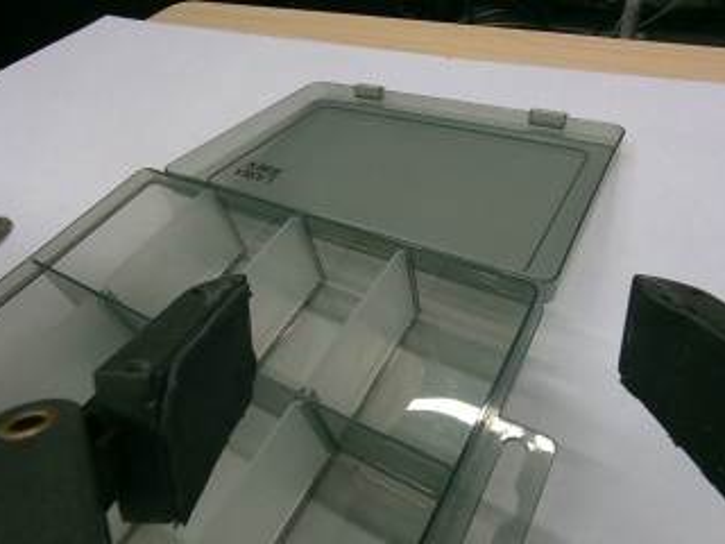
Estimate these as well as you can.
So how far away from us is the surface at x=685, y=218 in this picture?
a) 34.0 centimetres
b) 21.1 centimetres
b

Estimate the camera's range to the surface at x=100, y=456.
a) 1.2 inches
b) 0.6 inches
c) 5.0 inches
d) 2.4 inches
d

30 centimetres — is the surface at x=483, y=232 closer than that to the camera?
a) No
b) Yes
b

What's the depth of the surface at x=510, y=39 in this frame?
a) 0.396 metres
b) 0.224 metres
a

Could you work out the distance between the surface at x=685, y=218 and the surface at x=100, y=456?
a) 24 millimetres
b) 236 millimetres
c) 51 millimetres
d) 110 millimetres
b

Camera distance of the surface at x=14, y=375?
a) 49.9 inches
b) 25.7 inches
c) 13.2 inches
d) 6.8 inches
d

